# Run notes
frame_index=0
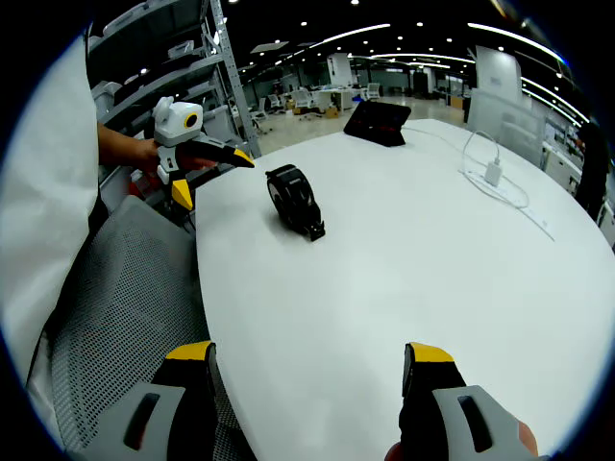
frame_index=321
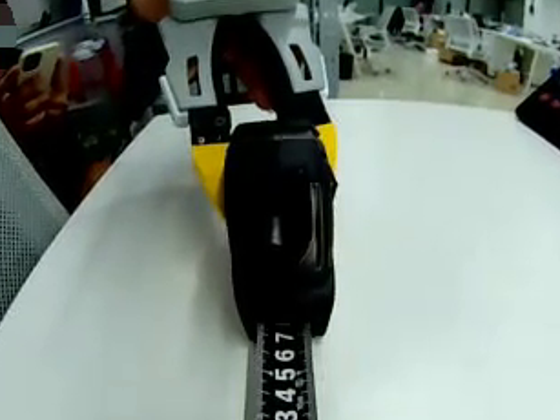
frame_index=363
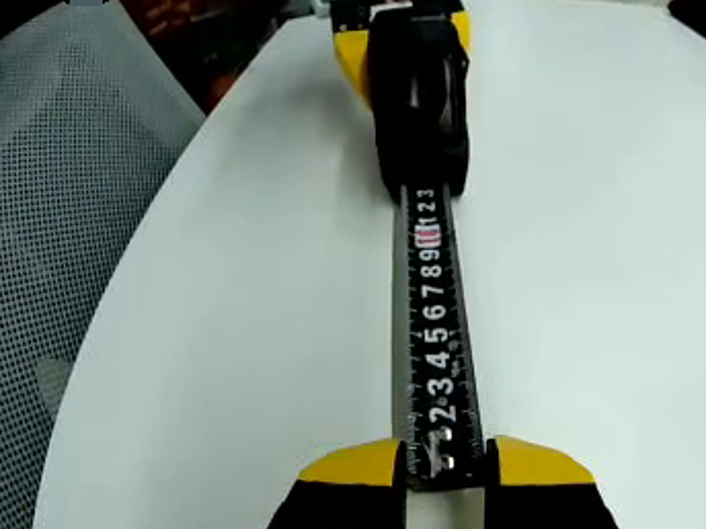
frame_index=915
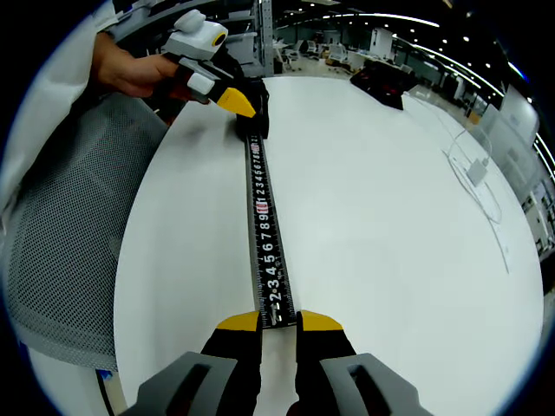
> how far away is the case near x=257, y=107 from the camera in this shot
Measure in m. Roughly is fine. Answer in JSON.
{"estimate_m": 0.21}
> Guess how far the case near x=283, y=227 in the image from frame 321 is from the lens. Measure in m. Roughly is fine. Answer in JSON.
{"estimate_m": 0.15}
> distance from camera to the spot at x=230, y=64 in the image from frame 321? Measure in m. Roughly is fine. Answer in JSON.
{"estimate_m": 0.24}
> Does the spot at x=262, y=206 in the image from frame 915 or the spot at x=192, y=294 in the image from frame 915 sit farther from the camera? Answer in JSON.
{"estimate": "spot at x=262, y=206 in the image from frame 915"}
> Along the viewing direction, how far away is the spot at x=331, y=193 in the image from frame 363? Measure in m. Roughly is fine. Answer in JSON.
{"estimate_m": 0.22}
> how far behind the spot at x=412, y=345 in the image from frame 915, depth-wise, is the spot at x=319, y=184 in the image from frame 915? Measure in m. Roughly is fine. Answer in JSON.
{"estimate_m": 0.09}
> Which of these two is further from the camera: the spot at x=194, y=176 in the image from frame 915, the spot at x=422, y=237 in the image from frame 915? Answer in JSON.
{"estimate": "spot at x=194, y=176 in the image from frame 915"}
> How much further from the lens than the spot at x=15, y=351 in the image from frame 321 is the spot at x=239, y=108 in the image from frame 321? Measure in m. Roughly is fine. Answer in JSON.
{"estimate_m": 0.37}
